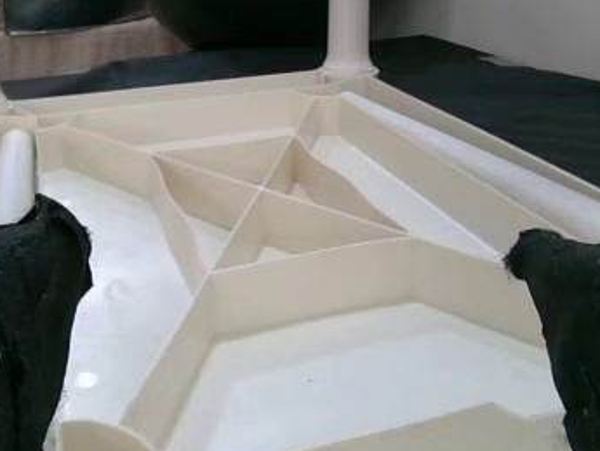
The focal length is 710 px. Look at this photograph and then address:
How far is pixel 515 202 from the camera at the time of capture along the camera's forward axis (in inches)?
14.00

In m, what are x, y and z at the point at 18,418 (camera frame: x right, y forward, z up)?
(-0.031, 0.080, -0.021)

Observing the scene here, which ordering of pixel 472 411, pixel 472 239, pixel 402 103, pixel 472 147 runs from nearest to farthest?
pixel 472 411
pixel 472 239
pixel 472 147
pixel 402 103

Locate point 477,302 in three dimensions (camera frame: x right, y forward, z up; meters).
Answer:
(0.073, 0.301, -0.031)

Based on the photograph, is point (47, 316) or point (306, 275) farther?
point (306, 275)

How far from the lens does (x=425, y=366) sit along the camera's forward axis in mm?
277

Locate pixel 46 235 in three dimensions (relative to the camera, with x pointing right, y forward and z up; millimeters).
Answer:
(-33, 92, -1)

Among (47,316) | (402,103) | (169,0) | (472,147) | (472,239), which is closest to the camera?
(47,316)

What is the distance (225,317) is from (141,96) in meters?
0.294

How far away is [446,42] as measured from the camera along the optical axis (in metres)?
0.840

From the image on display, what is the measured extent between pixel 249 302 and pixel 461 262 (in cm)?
9.0

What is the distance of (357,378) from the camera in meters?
0.270

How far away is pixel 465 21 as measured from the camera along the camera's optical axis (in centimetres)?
81.3

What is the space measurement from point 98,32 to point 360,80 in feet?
1.896

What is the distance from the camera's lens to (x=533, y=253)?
0.351 ft

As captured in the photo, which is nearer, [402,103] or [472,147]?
[472,147]

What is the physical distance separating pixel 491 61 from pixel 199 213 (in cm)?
47.5

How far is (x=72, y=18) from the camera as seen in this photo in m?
0.993

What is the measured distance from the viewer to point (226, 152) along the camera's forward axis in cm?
42.2

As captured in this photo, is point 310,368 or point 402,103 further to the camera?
point 402,103

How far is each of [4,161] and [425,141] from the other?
0.256m

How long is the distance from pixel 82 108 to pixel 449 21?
0.492m

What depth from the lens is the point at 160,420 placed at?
24.1cm
